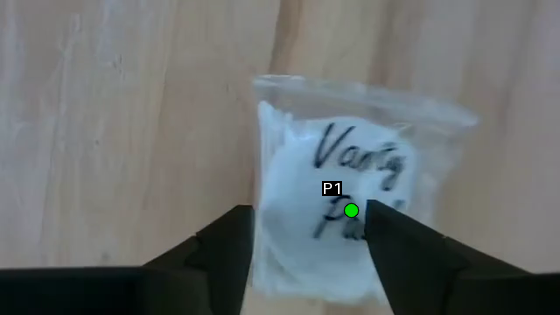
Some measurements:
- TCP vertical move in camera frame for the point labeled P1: Down
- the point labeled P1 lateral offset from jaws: Right: 2cm
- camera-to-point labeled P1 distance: 13cm
